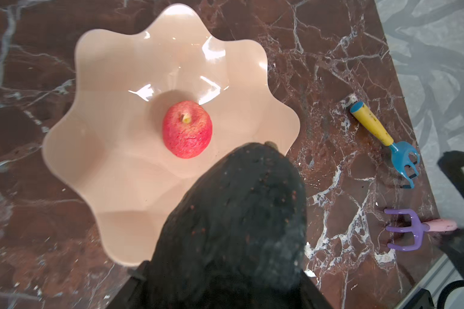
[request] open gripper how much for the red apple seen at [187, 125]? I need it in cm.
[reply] 5 centimeters
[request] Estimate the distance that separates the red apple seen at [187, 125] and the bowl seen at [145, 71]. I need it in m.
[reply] 0.08 meters
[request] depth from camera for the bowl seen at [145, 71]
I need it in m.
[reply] 0.23 meters
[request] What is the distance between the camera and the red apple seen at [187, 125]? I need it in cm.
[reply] 21 centimeters
